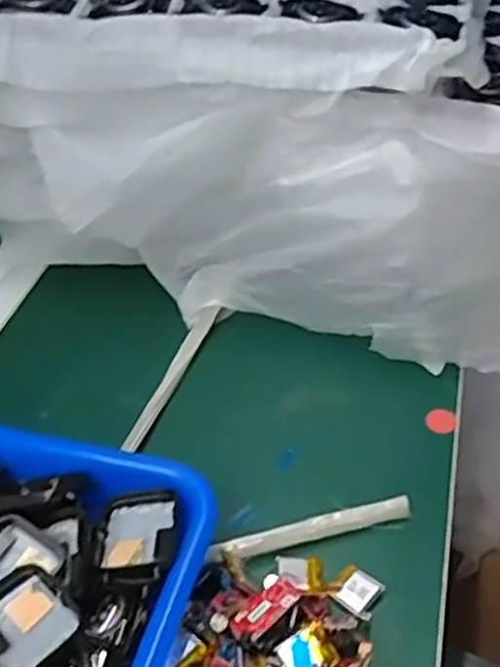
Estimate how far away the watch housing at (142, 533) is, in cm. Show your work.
Opposite edges: (138, 496), (138, 569)
True size ~ 3.2 cm
Apparent size = 569 - 496 = 73 px
Focal length ~ 730 px
Distance from the camera = focal length * true size / apparent size = 730 * 3.2 / 73 = 32.0 cm
